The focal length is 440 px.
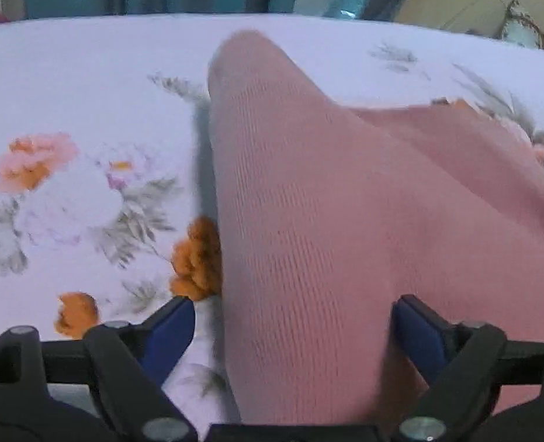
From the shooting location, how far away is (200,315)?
18.9 centimetres

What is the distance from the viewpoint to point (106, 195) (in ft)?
0.77

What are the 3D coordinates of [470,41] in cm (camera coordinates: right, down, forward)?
(26.9, -24.3, 51.5)

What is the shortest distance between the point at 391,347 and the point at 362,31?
1.375 feet

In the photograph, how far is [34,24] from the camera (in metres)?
0.41

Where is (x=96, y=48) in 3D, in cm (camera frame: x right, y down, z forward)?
(-17.0, -16.1, 36.9)

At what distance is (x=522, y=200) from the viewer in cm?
23.2

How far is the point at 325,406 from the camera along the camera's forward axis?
0.421 feet

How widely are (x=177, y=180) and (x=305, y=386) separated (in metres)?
0.16

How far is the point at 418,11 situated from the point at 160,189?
1331 millimetres

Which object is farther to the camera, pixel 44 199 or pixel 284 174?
pixel 44 199

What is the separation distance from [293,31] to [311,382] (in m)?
0.39

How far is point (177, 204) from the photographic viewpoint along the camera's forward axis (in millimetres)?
238

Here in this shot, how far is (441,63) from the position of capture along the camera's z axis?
42.8 centimetres

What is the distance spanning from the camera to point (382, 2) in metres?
1.17

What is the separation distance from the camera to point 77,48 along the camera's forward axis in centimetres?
36.7

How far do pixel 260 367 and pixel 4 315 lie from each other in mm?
122

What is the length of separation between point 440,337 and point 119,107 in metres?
0.28

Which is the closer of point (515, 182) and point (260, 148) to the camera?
point (260, 148)

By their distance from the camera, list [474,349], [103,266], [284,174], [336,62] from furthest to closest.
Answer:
1. [336,62]
2. [103,266]
3. [284,174]
4. [474,349]

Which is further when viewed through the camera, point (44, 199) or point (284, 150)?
point (44, 199)

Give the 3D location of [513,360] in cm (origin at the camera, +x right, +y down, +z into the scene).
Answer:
(5.6, 3.3, 8.7)

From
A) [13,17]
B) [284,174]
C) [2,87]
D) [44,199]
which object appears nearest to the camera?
[284,174]
